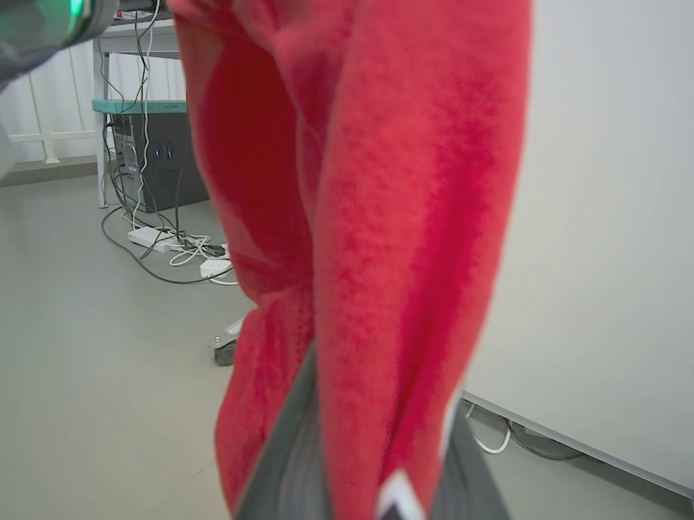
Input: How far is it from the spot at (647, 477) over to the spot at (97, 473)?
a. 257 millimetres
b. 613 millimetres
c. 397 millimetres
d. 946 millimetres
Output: d. 946 millimetres
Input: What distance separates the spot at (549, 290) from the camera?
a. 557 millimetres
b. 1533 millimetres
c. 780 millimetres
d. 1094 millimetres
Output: a. 557 millimetres
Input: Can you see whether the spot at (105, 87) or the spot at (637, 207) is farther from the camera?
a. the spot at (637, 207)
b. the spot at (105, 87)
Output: b. the spot at (105, 87)
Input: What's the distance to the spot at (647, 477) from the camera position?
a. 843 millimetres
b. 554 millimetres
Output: b. 554 millimetres
